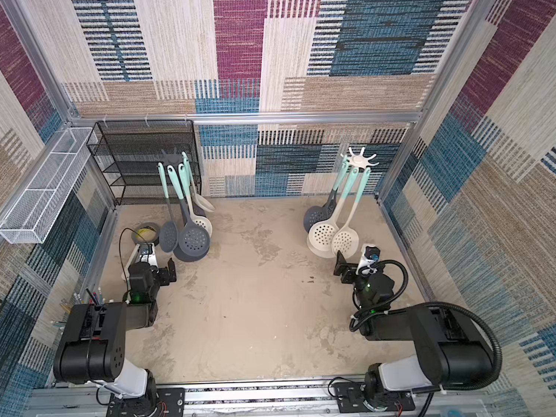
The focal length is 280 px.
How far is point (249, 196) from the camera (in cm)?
127.2
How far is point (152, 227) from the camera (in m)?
1.101
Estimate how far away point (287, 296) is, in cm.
94.4
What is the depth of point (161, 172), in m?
0.756
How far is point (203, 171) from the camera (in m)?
1.152
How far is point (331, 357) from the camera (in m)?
0.826
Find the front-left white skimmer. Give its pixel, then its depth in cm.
(201, 224), 95.4 cm
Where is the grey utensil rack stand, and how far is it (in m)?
(173, 159), 0.762 m
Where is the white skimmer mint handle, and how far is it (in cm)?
(204, 203), 106.5 cm
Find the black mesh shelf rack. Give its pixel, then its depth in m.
(129, 151), 1.082 m
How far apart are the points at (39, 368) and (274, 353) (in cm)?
67.9
